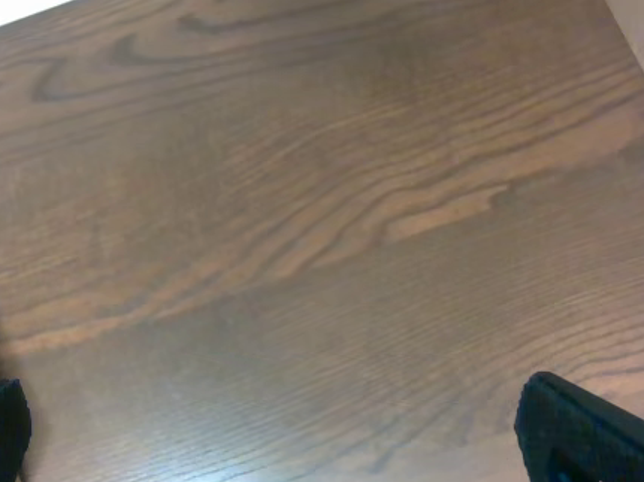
Find the real distance, not the image one, between pixel (72, 461) and pixel (78, 230). Use millimeters. 210
depth of pixel (72, 461)
Use millimeters. 407
Estimate the true distance between pixel (501, 233) and pixel (175, 215). Use millimeters. 295
How far from the camera would you say pixel (175, 215) is (millimeters)? 446
What is the depth value of pixel (78, 230) (millimeters)? 442
What's the z-distance of pixel (144, 412) from the camera (millimeters)? 415
